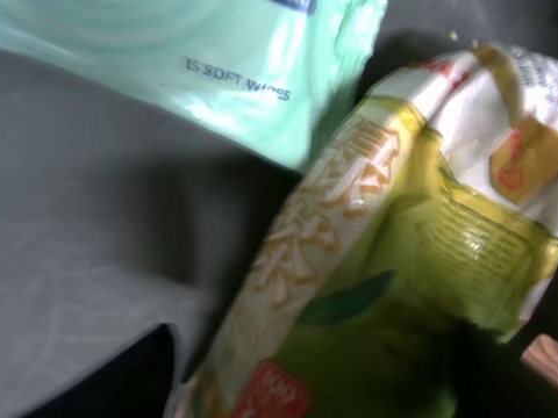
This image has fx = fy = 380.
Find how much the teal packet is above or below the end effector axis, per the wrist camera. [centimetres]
up: 6.9
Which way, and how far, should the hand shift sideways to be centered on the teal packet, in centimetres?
left: 2.8
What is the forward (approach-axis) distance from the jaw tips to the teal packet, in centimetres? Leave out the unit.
2.5
